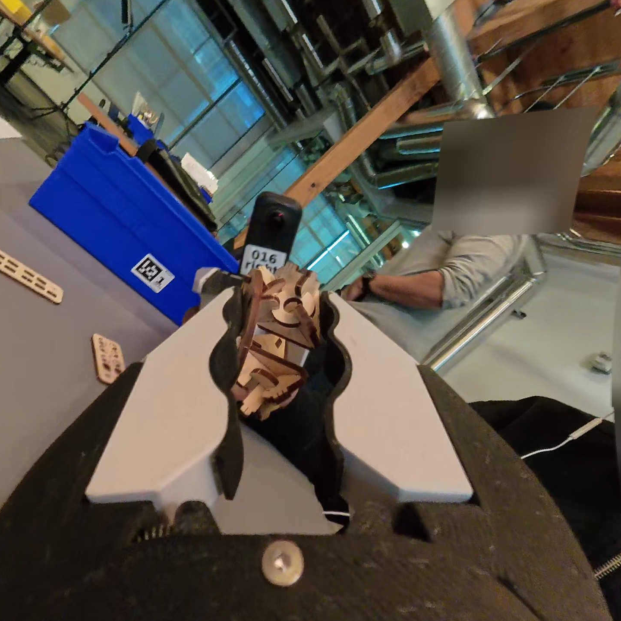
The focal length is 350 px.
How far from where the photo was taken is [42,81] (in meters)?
4.285

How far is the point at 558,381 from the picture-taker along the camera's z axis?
101.43 inches

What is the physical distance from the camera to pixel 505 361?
2.916 m

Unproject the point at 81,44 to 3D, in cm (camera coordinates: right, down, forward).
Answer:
(-308.6, -353.0, 463.6)

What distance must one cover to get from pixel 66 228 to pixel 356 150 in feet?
9.694

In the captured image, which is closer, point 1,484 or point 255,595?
point 255,595

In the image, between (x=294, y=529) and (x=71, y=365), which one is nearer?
(x=71, y=365)

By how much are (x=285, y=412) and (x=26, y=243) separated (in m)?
0.298

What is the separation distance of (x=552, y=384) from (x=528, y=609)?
308.6 cm

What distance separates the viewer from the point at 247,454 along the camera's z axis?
329 mm

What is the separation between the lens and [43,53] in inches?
134.62

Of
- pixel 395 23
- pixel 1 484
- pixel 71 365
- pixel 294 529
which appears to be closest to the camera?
pixel 1 484

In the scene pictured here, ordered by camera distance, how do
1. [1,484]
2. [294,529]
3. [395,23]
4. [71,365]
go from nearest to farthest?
1. [1,484]
2. [71,365]
3. [294,529]
4. [395,23]

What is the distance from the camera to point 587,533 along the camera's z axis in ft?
0.944

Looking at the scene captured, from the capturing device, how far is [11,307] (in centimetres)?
20.9

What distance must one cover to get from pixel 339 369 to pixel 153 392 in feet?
0.167

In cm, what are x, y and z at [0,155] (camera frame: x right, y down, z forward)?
(-35.3, -17.4, 38.0)

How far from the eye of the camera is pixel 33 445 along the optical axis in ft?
0.498

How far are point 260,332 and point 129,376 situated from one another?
0.210 feet

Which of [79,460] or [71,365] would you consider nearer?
[79,460]

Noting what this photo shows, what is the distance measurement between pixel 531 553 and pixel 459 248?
4.639 feet

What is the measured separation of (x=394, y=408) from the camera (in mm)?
81

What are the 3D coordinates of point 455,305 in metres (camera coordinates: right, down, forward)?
(0.527, -0.008, 1.326)
